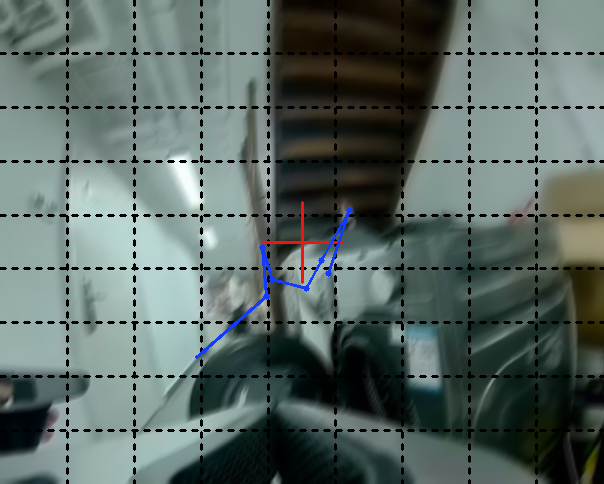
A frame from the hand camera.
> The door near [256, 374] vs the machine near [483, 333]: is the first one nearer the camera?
no
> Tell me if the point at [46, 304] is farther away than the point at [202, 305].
no
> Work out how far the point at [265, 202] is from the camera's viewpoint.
8.3ft
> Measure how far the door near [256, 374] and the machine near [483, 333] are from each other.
2.2ft
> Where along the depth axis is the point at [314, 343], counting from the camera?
4.2ft
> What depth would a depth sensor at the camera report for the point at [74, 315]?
3.5ft
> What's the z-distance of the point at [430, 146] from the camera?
6.8ft
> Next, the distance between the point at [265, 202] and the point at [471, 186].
6.1ft
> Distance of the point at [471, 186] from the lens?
5.8ft
